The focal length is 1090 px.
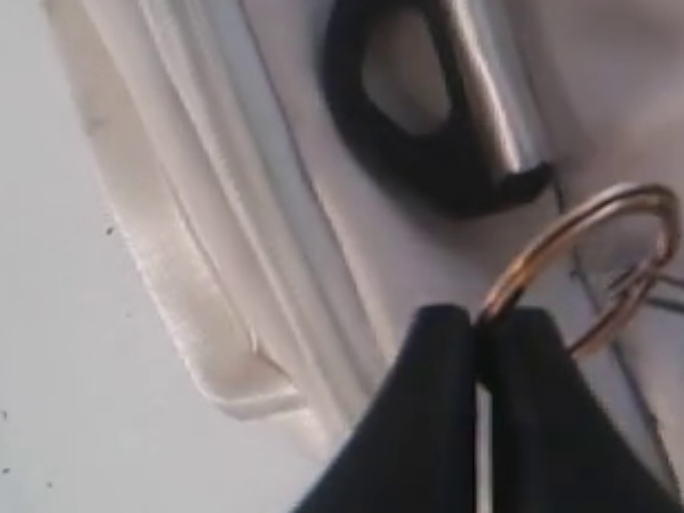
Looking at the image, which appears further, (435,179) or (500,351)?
(435,179)

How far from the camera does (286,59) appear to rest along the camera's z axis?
15.8 centimetres

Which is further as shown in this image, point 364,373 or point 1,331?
point 1,331

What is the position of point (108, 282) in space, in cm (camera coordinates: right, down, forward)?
(-7.2, 0.7, 35.8)

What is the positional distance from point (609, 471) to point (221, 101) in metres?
0.086

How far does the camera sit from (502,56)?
15.3 centimetres

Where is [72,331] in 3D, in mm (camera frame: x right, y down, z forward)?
(-82, 22, 359)

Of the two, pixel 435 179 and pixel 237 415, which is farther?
pixel 237 415

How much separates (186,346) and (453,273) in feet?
0.591

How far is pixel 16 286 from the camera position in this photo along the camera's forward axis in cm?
36.4

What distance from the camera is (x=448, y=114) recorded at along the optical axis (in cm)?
15.8

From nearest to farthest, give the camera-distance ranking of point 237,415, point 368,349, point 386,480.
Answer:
1. point 386,480
2. point 368,349
3. point 237,415

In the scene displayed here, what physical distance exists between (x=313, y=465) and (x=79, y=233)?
103 millimetres

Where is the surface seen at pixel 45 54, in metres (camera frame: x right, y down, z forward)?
(-0.096, -0.066, 0.366)

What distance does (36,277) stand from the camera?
36.3 cm

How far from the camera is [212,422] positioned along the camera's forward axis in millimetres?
347

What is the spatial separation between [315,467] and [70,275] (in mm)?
97

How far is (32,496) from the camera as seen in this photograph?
0.360m

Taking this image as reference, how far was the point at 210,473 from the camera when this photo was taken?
0.347 metres

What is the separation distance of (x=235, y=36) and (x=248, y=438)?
208mm

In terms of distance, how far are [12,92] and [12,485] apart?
0.121 meters

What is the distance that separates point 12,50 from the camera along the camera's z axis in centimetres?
36.9

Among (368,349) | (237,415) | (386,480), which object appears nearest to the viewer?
(386,480)
